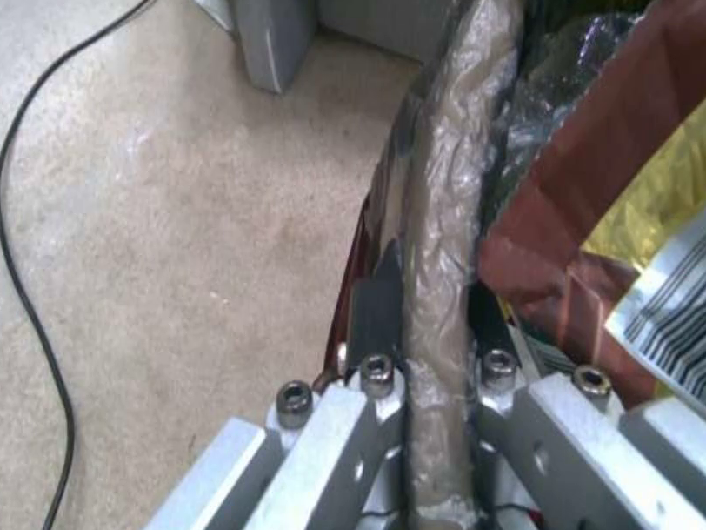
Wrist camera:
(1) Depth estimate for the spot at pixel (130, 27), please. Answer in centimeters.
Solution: Roughly 67.3 cm
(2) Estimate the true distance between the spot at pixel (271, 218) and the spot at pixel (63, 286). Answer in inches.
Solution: Roughly 8.9 in
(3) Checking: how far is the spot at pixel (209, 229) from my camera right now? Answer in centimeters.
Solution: Roughly 50.2 cm
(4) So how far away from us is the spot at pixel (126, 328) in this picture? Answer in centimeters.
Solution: Roughly 44.9 cm
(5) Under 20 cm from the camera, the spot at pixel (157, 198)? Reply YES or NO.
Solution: NO
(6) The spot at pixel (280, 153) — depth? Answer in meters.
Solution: Roughly 0.556 m
